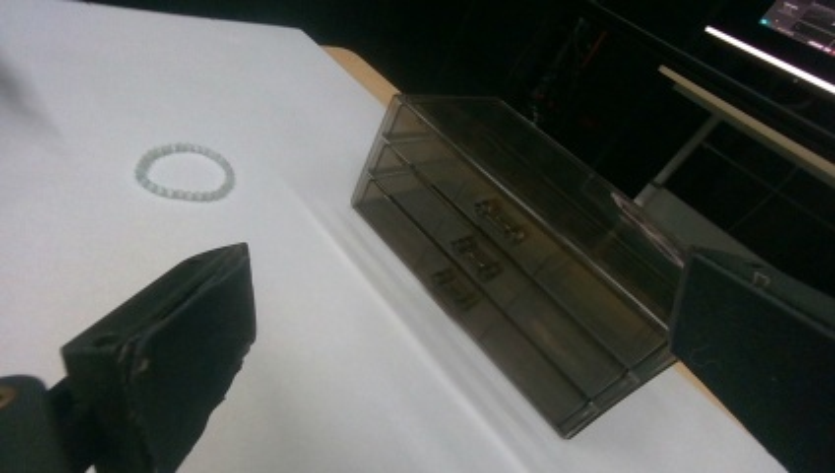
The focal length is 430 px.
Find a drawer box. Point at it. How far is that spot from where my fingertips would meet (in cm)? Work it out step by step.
Where the fingertips would meet: pixel (450, 261), depth ~ 11.2 cm
Drawer box: pixel (540, 259), depth ~ 25.3 cm
Ahead = object depth - fingertip depth = 25.3 - 11.2 = 14.1 cm
Right of the fingertips ~ 6.4 cm
Down from the fingertips ~ 0.7 cm
Straight-line distance = sqrt(ahead**2 + right**2 + down**2) = sqrt(14.1**2 + 6.4**2 + 0.7**2) = 15.5 cm
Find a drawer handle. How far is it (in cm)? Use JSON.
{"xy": [489, 209], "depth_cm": 26.8}
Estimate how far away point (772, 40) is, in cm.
126.7
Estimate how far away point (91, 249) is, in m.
0.239
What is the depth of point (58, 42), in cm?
36.3
